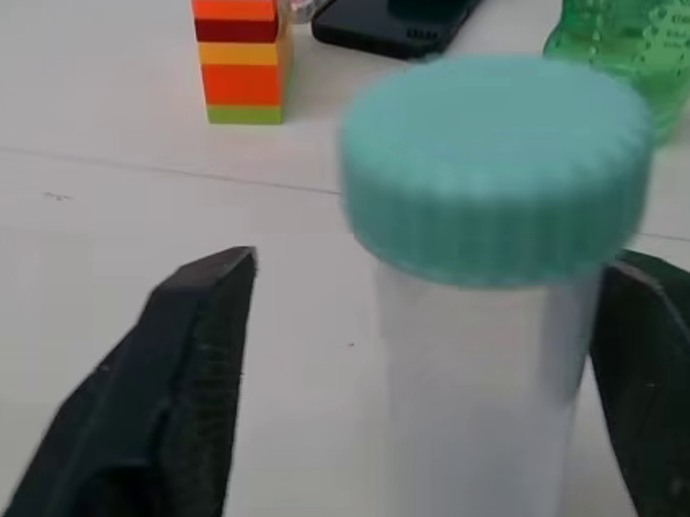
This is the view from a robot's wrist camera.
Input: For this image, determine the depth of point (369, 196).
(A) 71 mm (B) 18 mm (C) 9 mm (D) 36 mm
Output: (A)
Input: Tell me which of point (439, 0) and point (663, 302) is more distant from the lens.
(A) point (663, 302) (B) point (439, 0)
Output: (B)
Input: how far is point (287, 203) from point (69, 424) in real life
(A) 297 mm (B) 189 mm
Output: (B)
